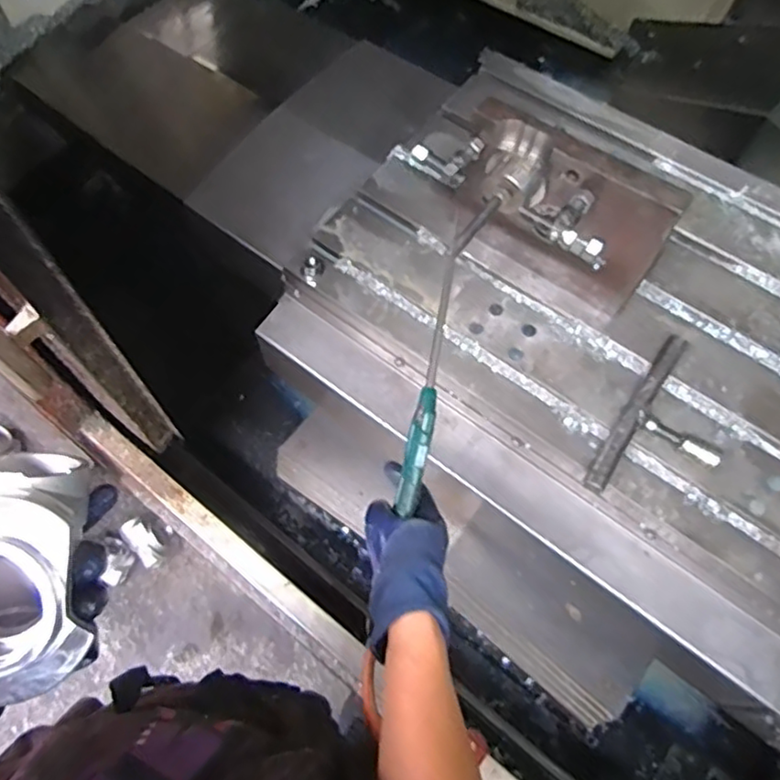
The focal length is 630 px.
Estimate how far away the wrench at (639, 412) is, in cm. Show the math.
Edges: (679, 335), (590, 488)
Actual span across the line of sight ≈ 21.1 cm
Span in pixels = √((679 - 590)² + (488 - 335)²) = 177 px
Distance = focal length × actual span / span in pixels = 630 × 21.1 / 177 = 75.1 cm
